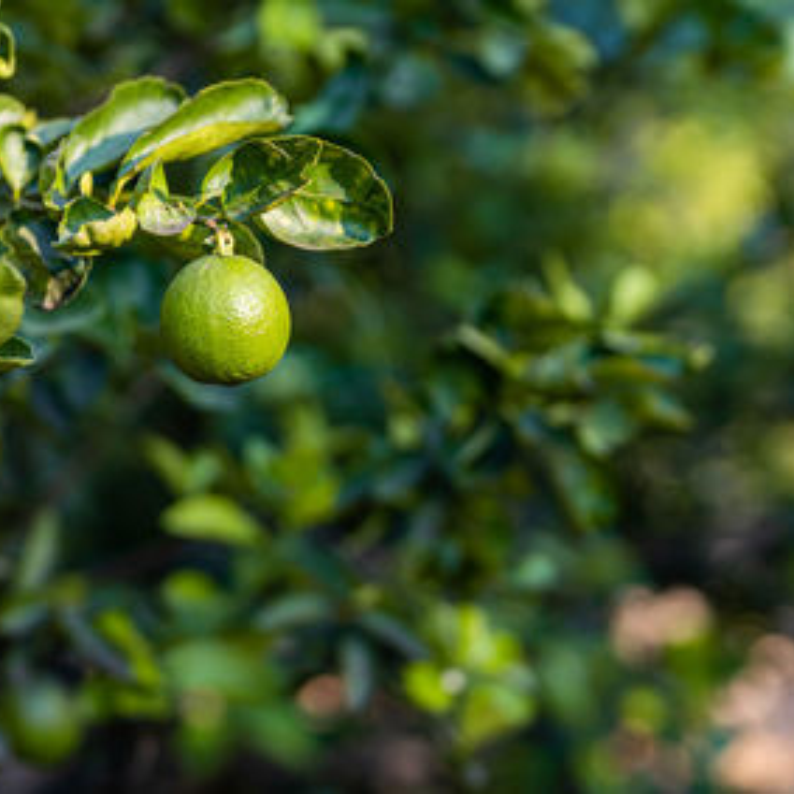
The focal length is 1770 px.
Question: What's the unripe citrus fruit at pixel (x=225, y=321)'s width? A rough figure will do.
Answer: 4 cm.

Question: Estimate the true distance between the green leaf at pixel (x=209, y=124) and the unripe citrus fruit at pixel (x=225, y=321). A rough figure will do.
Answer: 7 cm.

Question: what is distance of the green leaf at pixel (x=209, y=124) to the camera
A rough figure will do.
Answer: 62 cm.

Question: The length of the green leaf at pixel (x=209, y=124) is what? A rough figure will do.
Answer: 6 cm.

